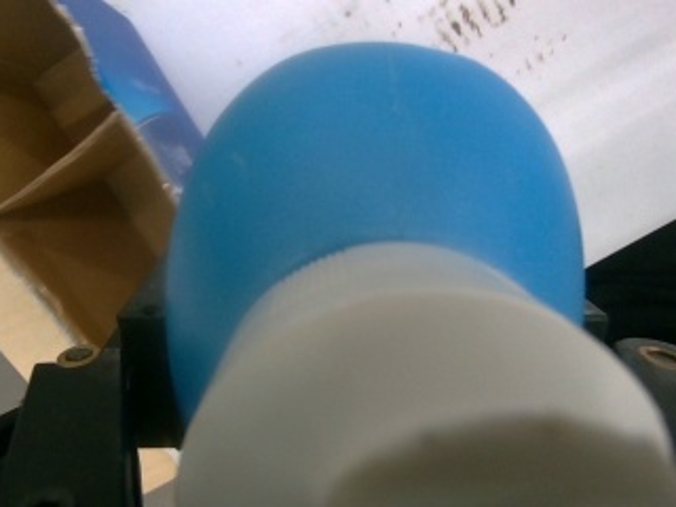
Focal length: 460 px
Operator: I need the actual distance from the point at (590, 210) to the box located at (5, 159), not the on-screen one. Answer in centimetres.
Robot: ~45.4 cm
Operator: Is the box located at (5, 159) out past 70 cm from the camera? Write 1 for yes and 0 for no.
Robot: 0
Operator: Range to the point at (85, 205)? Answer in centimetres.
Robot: ~32.4 cm
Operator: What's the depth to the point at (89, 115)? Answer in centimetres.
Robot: ~36.1 cm
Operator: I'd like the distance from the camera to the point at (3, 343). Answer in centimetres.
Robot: ~43.3 cm
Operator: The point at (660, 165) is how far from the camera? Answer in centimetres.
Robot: ~41.5 cm
